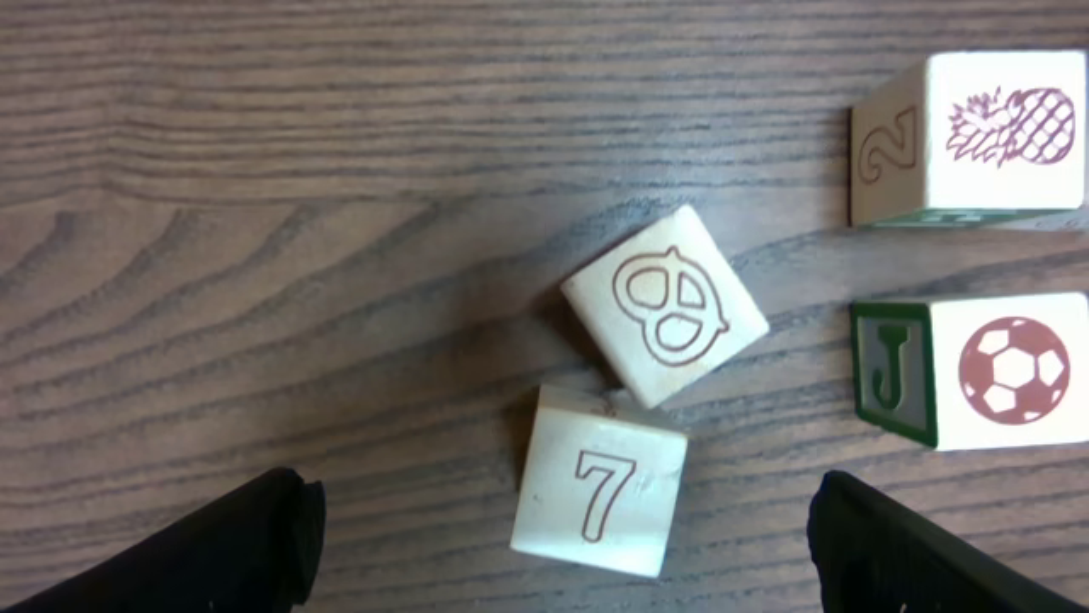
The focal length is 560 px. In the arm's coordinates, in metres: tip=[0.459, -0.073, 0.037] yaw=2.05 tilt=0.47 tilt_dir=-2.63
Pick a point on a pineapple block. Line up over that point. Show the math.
Pineapple block: pixel (970, 128)
Going straight down, the gripper lands at: (541, 482)
Error right in the picture: about 0.082 m
Error up in the picture: about 0.070 m
Picture right, in the arm's axes = (cos(yaw), sin(yaw)) = (cos(2.05), sin(2.05)) = (-0.461, 0.887)
Picture up, in the arm's axes = (-sin(yaw), cos(yaw)) = (-0.887, -0.461)
Move = error right * picture right + error up * picture up = 0.082 * (-0.461, 0.887) + 0.070 * (-0.887, -0.461) = (-0.100, 0.040) m
Goal = tip + move = (0.459, -0.073) + (-0.100, 0.040) = (0.359, -0.033) m
Distance to move = sqrt((-0.100)^2 + 0.040^2) = 0.108 m
Lined up to begin with (within 0.02 m)? 0.108 >= 0.02, so no
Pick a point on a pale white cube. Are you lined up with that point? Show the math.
Pale white cube: pixel (659, 298)
Going straight down, the gripper lands at: (541, 482)
Error right in the picture: about 0.022 m
Error up in the picture: about 0.037 m
Picture right, in the arm's axes = (cos(yaw), sin(yaw)) = (cos(2.05), sin(2.05)) = (-0.461, 0.887)
Picture up, in the arm's axes = (-sin(yaw), cos(yaw)) = (-0.887, -0.461)
Move = error right * picture right + error up * picture up = 0.022 * (-0.461, 0.887) + 0.037 * (-0.887, -0.461) = (-0.043, 0.002) m
Goal = tip + move = (0.459, -0.073) + (-0.043, 0.002) = (0.416, -0.071) m
Distance to move = sqrt((-0.043)^2 + 0.002^2) = 0.043 m
Lined up (within 0.02 m)? 0.043 >= 0.02, so no
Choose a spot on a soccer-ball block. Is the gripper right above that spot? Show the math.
Soccer-ball block: pixel (970, 383)
Going straight down, the gripper lands at: (541, 482)
Error right in the picture: about 0.083 m
Error up in the picture: about 0.021 m
Picture right, in the arm's axes = (cos(yaw), sin(yaw)) = (cos(2.05), sin(2.05)) = (-0.461, 0.887)
Picture up, in the arm's axes = (-sin(yaw), cos(yaw)) = (-0.887, -0.461)
Move = error right * picture right + error up * picture up = 0.083 * (-0.461, 0.887) + 0.021 * (-0.887, -0.461) = (-0.057, 0.064) m
Goal = tip + move = (0.459, -0.073) + (-0.057, 0.064) = (0.402, -0.009) m
Distance to move = sqrt((-0.057)^2 + 0.064^2) = 0.086 m
Lined up (within 0.02 m)? 0.086 >= 0.02, so no
